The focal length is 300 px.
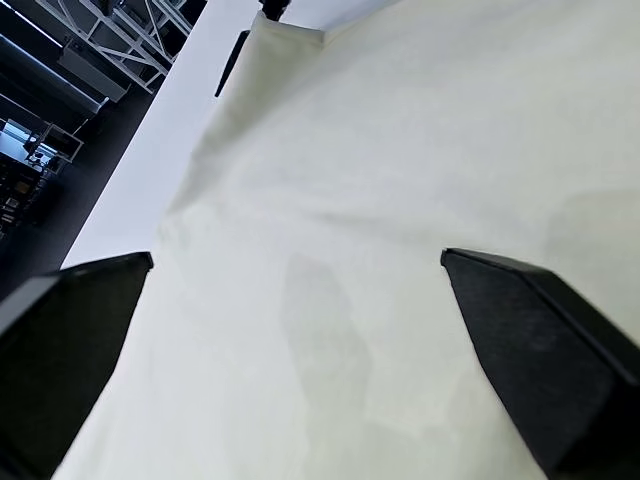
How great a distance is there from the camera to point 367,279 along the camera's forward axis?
0.471 ft

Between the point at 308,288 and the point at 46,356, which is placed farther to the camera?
the point at 308,288

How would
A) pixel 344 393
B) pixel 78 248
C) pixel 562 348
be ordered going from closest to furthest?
pixel 562 348
pixel 344 393
pixel 78 248

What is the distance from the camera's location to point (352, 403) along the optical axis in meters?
0.126

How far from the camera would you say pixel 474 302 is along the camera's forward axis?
0.080 m

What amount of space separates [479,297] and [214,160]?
284 millimetres

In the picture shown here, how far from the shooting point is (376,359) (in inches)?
5.01

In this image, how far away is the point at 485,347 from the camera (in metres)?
0.076

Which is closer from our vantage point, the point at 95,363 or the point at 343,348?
the point at 95,363

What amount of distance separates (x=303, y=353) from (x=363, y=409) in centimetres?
3.9

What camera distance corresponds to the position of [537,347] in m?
0.059

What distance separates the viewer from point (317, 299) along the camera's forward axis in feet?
0.511

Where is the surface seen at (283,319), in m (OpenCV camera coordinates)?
(-0.020, 0.036, 0.163)

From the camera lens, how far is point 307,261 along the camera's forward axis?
6.70 inches

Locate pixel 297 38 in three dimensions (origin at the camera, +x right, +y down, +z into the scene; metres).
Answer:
(-0.021, -0.197, 0.277)

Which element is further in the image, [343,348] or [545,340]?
[343,348]

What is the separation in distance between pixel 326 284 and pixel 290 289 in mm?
24

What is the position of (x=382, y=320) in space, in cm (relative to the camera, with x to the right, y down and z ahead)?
(2.7, 2.9, 13.2)

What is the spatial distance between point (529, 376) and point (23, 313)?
0.097 metres

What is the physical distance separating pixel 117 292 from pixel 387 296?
0.328ft

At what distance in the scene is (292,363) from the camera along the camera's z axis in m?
0.149

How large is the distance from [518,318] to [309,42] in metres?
0.301

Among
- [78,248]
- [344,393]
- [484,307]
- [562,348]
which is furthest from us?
[78,248]
